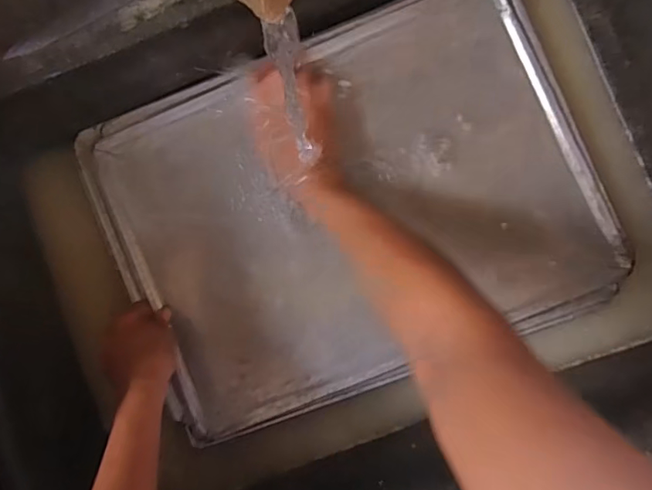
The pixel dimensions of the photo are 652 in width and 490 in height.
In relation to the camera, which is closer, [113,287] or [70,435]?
[70,435]

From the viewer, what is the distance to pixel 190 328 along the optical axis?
1.741ft

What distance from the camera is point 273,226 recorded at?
0.531 m

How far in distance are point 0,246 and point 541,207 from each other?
52.6 cm

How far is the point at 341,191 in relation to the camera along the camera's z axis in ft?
1.683

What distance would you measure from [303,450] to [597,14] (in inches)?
21.00

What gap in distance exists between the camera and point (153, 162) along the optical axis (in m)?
0.524

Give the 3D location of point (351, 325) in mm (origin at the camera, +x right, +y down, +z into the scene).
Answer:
(24, 82, 536)

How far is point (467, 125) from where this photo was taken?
528 mm

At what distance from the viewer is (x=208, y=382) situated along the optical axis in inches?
20.86

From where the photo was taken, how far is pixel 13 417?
0.431m

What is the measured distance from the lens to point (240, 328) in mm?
534

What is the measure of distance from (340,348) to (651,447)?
10.14 inches

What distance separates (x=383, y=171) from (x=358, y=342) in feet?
0.577

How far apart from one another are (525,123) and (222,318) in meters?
0.365

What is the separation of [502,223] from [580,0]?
0.238m

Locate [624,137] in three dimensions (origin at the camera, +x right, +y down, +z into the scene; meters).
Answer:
(0.300, -0.110, 0.543)

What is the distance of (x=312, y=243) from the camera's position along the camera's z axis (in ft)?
1.733

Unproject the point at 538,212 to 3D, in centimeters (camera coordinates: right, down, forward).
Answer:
(20.9, -3.3, 52.9)

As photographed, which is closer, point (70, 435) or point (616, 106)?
point (70, 435)
